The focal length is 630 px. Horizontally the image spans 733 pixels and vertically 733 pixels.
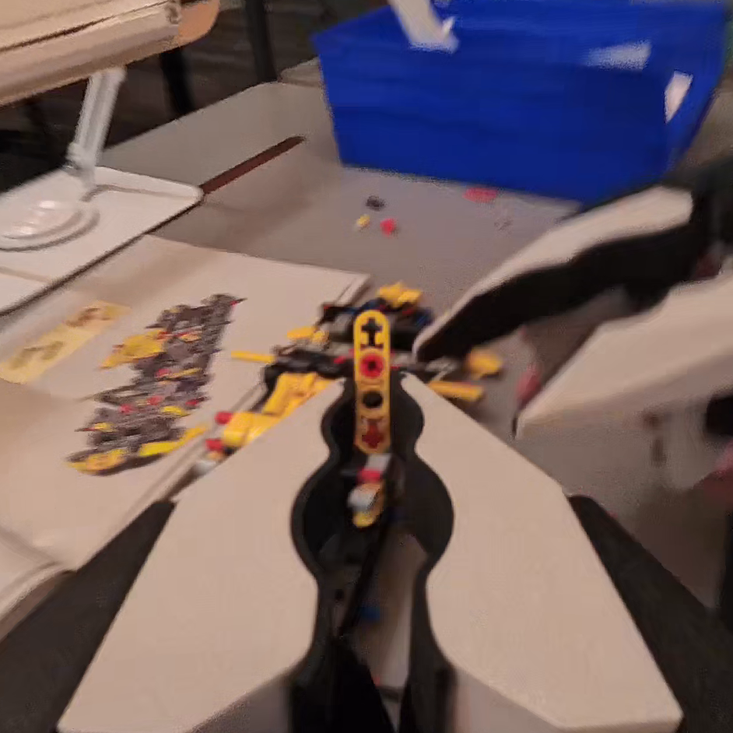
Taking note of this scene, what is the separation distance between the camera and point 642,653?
68 millimetres

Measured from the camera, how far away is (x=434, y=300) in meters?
0.41

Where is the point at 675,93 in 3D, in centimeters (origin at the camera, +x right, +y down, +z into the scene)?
(26.6, -22.8, 56.0)

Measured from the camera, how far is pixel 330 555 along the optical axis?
0.23 meters

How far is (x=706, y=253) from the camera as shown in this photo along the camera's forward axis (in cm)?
20.6

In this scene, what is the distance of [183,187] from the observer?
1.893 ft

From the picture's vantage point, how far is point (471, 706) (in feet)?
0.21

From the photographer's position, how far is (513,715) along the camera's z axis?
0.06 metres

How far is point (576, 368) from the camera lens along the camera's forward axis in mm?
135

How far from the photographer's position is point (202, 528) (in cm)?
8.8

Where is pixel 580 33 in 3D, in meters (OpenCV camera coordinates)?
(0.200, -0.301, 0.613)
